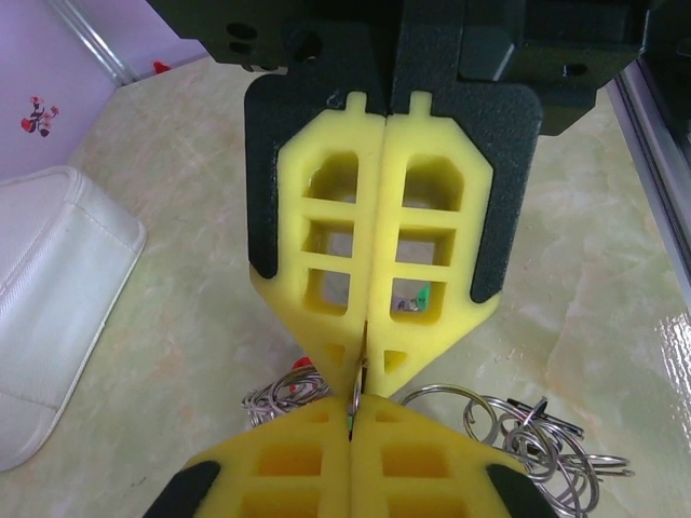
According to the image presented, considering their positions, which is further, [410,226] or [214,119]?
[214,119]

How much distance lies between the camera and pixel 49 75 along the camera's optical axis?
664mm

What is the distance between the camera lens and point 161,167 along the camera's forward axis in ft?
1.72

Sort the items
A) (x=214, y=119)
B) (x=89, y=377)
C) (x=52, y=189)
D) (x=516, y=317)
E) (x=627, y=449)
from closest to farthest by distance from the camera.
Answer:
(x=627, y=449)
(x=516, y=317)
(x=89, y=377)
(x=52, y=189)
(x=214, y=119)

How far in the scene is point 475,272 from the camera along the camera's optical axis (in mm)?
82

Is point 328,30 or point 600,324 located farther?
point 600,324

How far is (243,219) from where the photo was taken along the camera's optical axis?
40.4 cm

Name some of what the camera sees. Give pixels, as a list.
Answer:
- keyring (358, 379)

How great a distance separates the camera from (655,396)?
8.05 inches

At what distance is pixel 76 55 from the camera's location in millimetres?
709

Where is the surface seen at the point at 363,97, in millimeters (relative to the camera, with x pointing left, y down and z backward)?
(-3, -29, -77)

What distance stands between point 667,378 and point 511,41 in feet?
0.69

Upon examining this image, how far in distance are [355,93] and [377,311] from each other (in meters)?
0.04

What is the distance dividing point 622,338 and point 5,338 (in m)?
0.41

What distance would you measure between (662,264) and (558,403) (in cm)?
10.1

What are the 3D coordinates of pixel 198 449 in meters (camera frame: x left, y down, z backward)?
(0.098, 0.127, -0.281)

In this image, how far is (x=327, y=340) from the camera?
3.58 inches

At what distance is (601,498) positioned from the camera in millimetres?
190
